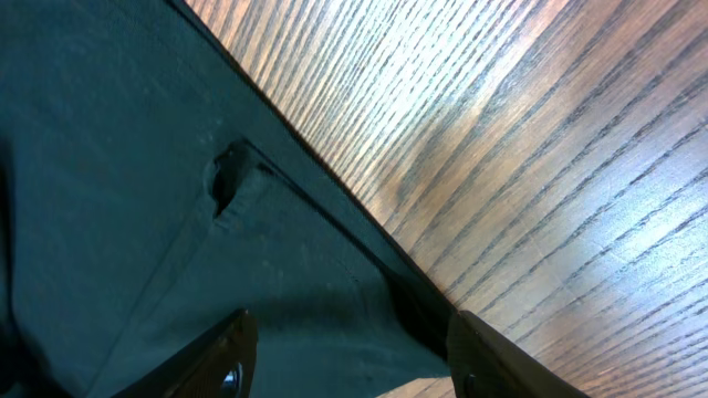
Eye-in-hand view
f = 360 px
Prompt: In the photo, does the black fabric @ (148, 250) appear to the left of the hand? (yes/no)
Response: yes

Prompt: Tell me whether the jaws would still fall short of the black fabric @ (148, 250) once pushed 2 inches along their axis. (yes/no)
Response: yes

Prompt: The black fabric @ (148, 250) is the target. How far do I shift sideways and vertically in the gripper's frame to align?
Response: 5.2 inches left, 2.2 inches down

